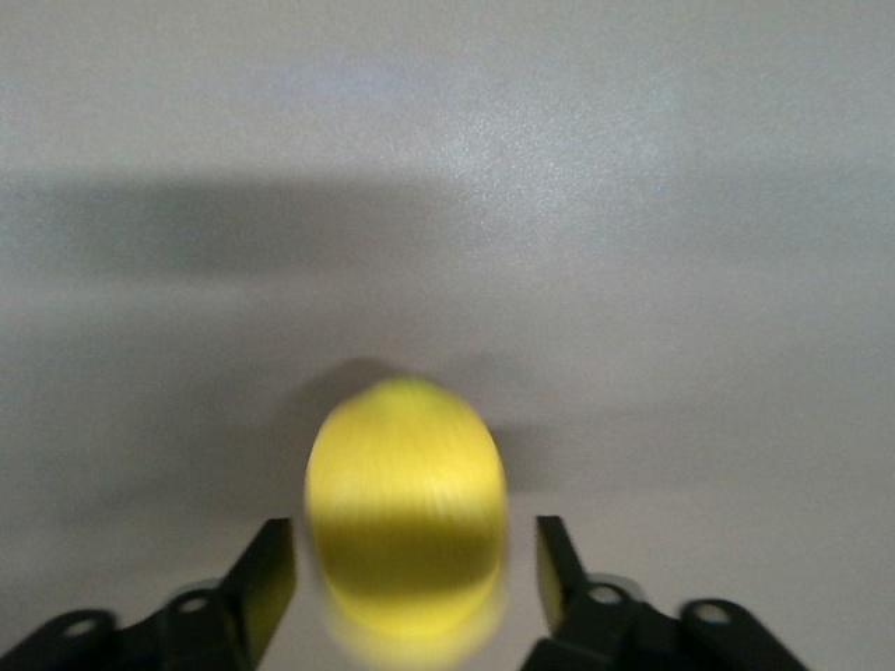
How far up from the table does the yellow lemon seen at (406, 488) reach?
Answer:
around 4.3 cm
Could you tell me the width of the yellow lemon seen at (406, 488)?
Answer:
around 6.1 cm
